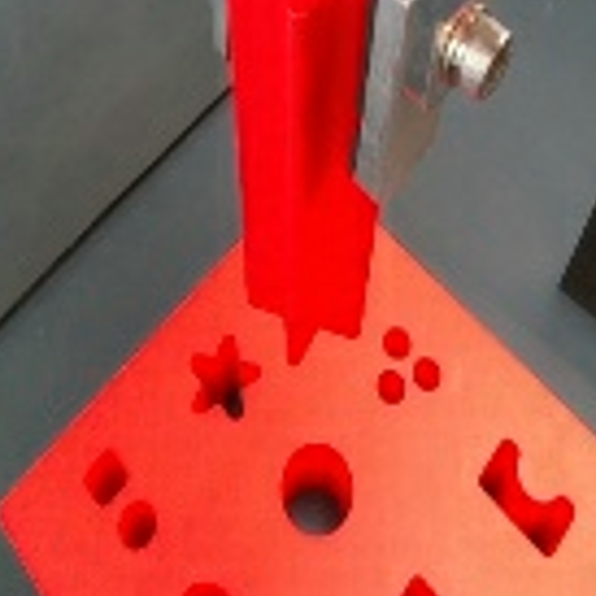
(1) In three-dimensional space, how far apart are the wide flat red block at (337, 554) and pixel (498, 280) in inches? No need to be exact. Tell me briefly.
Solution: ~8 inches
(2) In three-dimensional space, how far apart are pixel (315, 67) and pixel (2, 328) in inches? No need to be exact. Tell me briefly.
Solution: ~14 inches
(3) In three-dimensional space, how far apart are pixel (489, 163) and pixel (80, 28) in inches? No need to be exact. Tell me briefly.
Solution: ~11 inches
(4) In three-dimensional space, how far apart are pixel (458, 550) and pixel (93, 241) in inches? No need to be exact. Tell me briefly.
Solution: ~11 inches
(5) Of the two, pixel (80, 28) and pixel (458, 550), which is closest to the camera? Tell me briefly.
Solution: Pixel (458, 550) is closer.
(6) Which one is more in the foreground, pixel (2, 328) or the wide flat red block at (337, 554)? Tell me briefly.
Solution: I'd say the wide flat red block at (337, 554).
